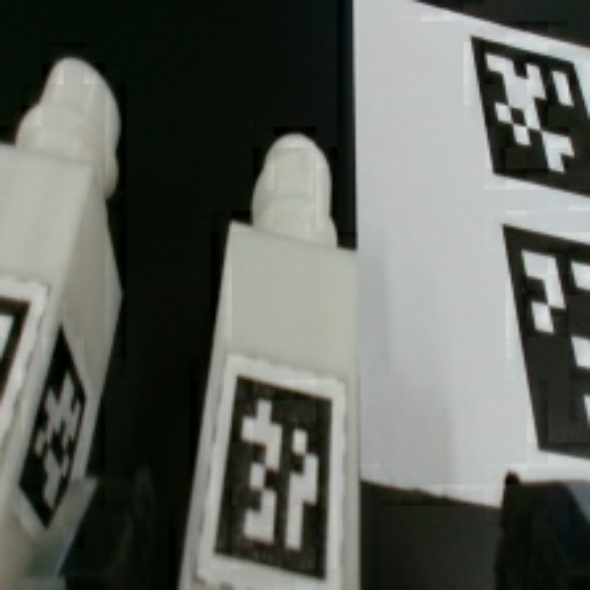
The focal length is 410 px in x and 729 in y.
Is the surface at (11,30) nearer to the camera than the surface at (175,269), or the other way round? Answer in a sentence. Comparing how far the surface at (175,269) and the surface at (11,30) are from the camera, the nearer is the surface at (175,269).
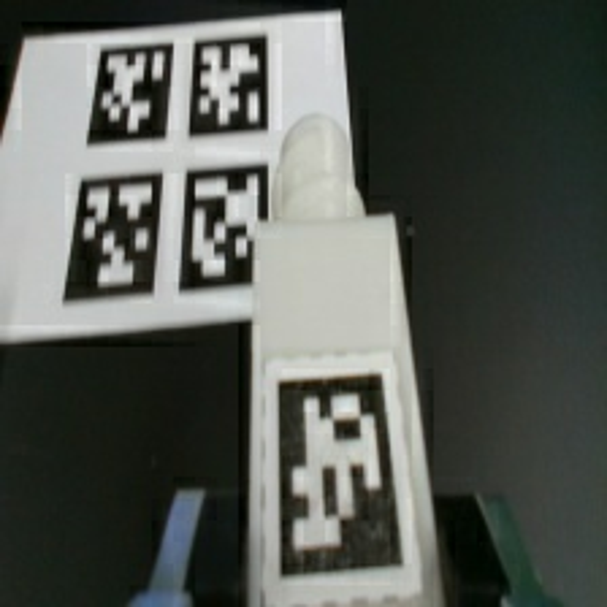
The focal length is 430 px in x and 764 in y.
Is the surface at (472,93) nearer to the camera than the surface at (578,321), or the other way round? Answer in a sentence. Comparing how far the surface at (578,321) and the surface at (472,93) are from the camera, the nearer is the surface at (578,321).
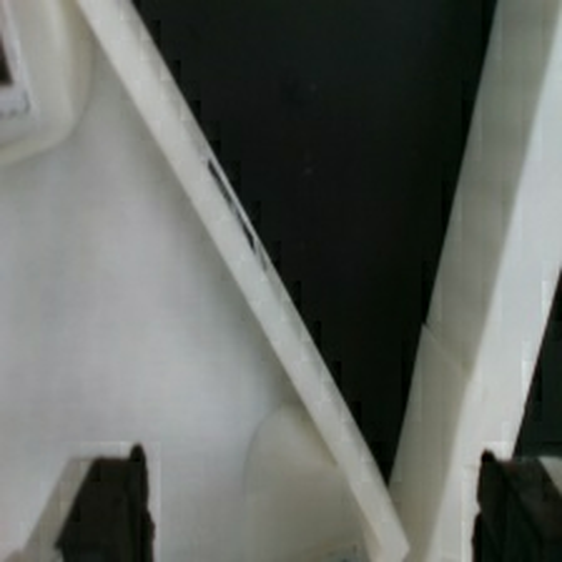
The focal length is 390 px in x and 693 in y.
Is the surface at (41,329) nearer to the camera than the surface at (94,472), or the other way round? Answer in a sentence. Comparing how far the surface at (94,472) and the surface at (41,329) are from the camera, the nearer is the surface at (94,472).
